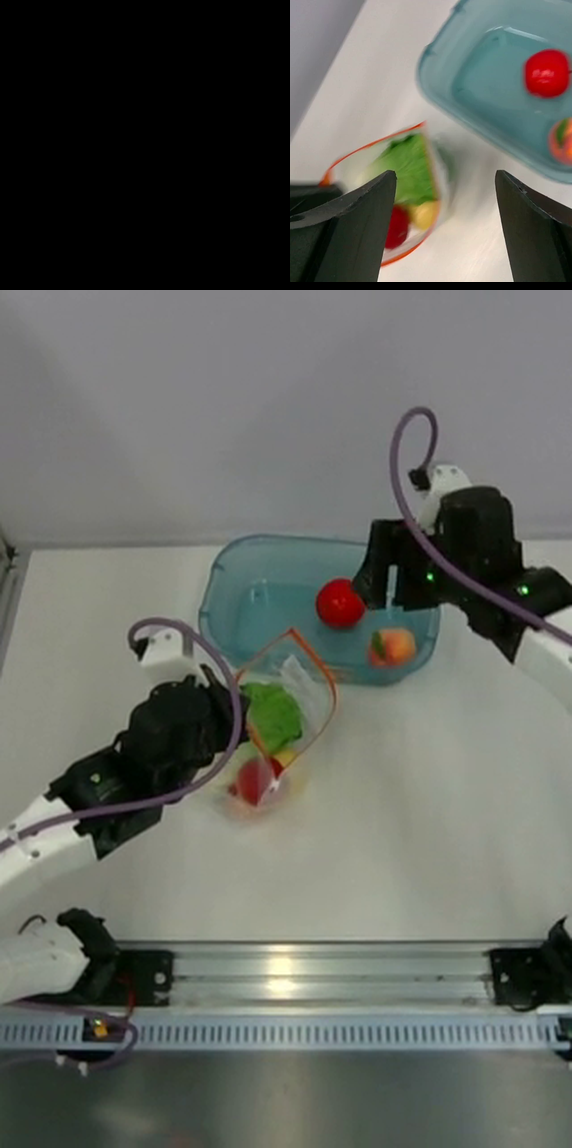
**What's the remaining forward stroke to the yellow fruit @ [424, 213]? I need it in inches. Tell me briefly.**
Approximately 2.3 in.

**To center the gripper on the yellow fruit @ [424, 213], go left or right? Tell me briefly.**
Left!

